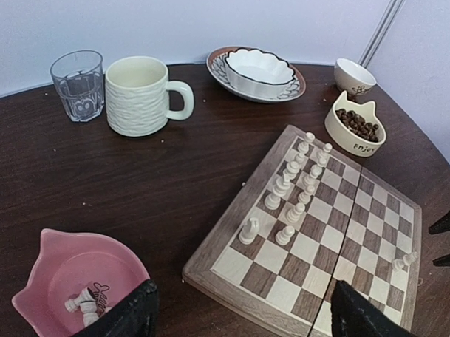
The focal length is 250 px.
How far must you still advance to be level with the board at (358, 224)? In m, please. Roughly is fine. ~0.19 meters.
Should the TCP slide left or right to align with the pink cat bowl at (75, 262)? Left.
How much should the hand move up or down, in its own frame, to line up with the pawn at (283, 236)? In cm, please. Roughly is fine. 9 centimeters down.
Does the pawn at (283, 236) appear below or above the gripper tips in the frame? Above.
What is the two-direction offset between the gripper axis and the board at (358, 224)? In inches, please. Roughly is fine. 6 inches right, 4 inches down.
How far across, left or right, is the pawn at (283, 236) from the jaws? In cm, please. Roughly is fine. 4 centimeters right.
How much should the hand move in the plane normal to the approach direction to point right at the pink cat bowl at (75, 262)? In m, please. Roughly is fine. 0.18 meters left, 0.09 meters down.
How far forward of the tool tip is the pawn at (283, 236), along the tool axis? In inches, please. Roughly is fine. ~6 inches.
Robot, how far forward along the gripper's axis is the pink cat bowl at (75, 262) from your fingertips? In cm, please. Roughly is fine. ~8 centimeters.
